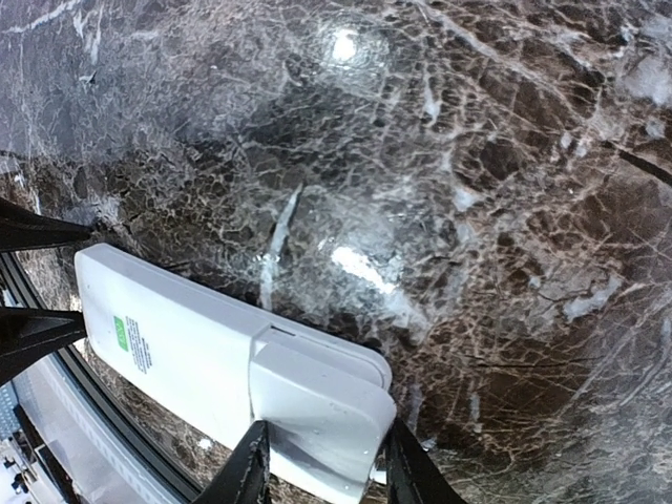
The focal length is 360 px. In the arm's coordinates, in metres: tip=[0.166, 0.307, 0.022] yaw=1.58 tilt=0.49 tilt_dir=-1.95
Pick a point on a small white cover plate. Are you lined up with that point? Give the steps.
Small white cover plate: at (320, 415)
Going straight down, the gripper lands at: (327, 435)
Gap right in the picture ≈ 0.002 m
Gap up in the picture ≈ 0.015 m
Picture right, in the arm's axes = (cos(yaw), sin(yaw)) = (cos(1.58), sin(1.58)) = (-0.009, 1.000)
Picture up, in the arm's axes = (-sin(yaw), cos(yaw)) = (-1.000, -0.009)
Move = gap right × picture right + gap up × picture up = 0.002 × (-0.009, 1.000) + 0.015 × (-1.000, -0.009) = (-0.015, 0.002) m
Goal = tip + move = (0.166, 0.307) + (-0.015, 0.002) = (0.151, 0.309) m
Distance to move = √((-0.015)² + 0.002²) = 0.015 m
Lined up (within 0.02 m)? 0.015 < 0.02, so yes
